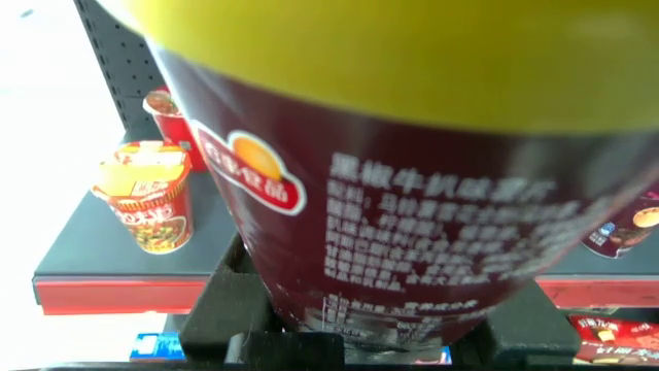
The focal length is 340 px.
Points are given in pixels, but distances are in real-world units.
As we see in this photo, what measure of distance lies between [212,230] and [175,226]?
65 millimetres

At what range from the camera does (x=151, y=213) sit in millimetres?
316

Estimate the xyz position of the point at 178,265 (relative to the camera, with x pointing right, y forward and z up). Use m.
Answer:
(-0.166, 0.366, -0.084)

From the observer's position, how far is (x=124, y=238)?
1.259 feet

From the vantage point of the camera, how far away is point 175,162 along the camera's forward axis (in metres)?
0.346

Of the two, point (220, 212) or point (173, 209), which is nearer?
point (173, 209)

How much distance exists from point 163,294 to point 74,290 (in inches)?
3.46

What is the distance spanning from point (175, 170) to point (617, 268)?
565mm

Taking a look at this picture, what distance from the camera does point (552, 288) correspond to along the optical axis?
40.6 centimetres

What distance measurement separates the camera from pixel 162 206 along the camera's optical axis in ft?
1.045

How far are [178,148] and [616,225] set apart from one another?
1.764ft

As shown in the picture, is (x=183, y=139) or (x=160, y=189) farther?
(x=183, y=139)

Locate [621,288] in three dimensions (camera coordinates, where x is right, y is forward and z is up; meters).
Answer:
(0.373, 0.421, -0.127)

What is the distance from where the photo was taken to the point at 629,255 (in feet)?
1.523

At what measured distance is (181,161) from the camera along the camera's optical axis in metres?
0.348

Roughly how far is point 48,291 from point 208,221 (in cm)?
17.0

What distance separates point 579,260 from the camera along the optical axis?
44.1 centimetres

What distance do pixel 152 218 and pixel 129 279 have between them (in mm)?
82

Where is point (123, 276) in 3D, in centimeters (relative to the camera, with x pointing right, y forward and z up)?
(-21.7, 34.8, -9.2)

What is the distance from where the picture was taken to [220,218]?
42.1 cm

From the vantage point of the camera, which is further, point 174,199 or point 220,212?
point 220,212
